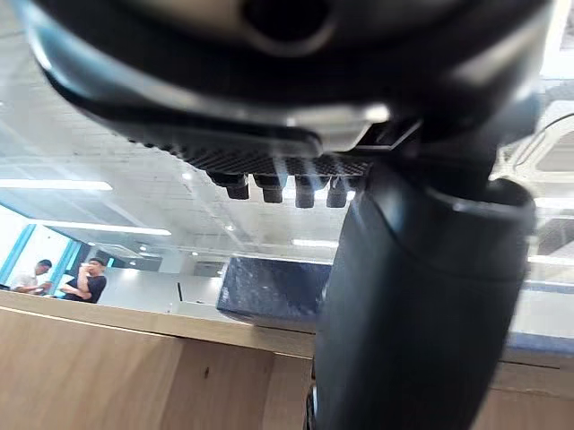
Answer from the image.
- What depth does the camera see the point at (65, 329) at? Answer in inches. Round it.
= 5
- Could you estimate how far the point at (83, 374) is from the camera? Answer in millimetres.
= 144
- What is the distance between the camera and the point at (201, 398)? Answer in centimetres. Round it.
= 22
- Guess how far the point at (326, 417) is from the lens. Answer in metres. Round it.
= 0.06
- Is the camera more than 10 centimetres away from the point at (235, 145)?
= no
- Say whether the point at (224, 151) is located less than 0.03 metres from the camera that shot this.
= no
